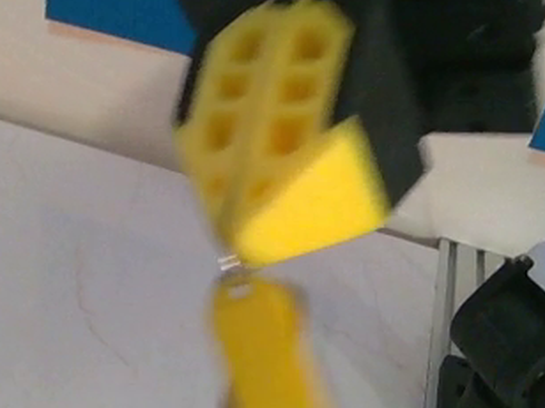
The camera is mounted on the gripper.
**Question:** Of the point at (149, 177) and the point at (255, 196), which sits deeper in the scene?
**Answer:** The point at (149, 177)

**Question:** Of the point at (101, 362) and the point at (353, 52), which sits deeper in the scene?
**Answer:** The point at (101, 362)

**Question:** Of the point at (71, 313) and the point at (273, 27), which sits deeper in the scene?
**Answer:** The point at (71, 313)

